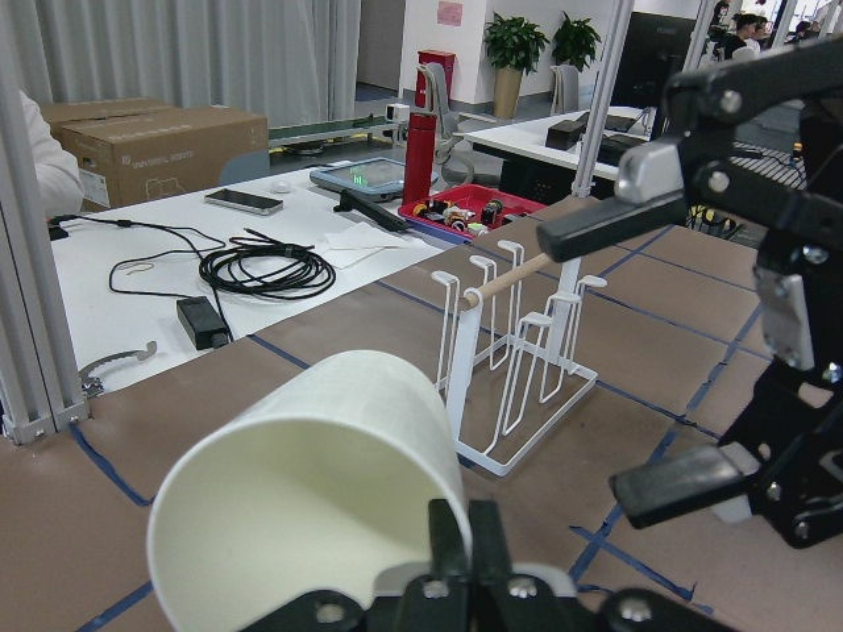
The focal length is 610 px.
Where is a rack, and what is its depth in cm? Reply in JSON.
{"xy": [464, 362], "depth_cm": 57.5}
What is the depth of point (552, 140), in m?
2.12
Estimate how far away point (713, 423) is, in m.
0.72
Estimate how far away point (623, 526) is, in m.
0.56
